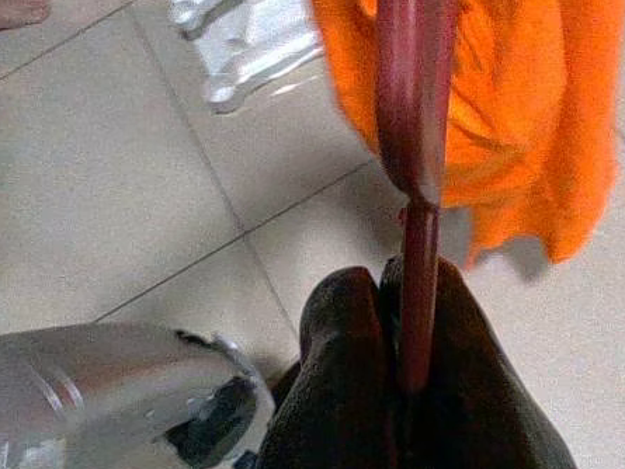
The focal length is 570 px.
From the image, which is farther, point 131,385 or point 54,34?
point 54,34

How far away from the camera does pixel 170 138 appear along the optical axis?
97.5cm

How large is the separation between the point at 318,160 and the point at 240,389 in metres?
0.492

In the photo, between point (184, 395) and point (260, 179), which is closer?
point (184, 395)

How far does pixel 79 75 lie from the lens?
1.069 m

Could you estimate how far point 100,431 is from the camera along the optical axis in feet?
1.067

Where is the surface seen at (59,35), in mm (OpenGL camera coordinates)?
(-479, 375, -1115)

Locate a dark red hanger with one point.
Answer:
(413, 96)

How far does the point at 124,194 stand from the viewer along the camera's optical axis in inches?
37.69

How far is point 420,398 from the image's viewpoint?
0.210ft

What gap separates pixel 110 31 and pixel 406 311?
1158 millimetres

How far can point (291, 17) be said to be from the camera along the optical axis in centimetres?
95.4

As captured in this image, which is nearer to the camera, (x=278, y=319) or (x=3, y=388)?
(x=3, y=388)

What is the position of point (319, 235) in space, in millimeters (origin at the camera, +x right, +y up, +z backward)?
(9, -2, -851)

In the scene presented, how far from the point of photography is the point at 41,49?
1.116 m

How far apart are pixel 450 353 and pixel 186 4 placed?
102.6 cm

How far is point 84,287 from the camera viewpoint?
0.917 m

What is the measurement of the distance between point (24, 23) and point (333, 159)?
71.6 centimetres
